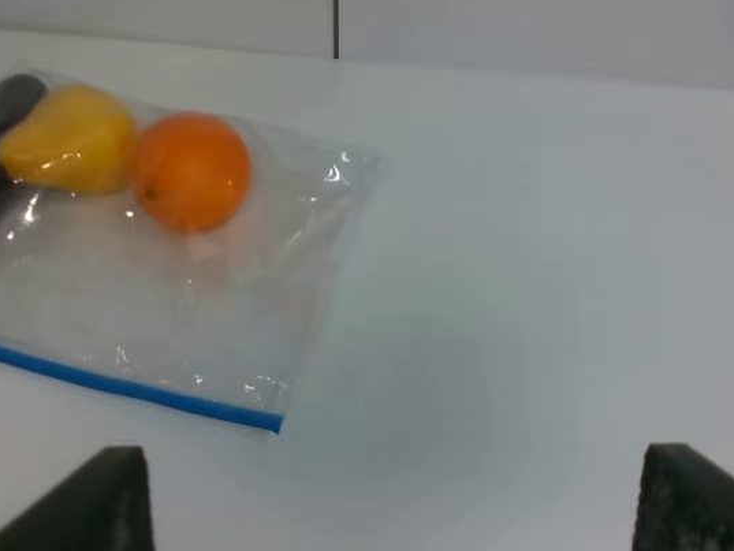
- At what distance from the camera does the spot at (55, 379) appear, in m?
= 0.464
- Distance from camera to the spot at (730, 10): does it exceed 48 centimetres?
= yes
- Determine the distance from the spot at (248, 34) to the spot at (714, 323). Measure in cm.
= 40.0
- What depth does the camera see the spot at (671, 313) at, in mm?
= 504
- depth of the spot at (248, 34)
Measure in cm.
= 65.5
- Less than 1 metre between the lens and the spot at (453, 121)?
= yes
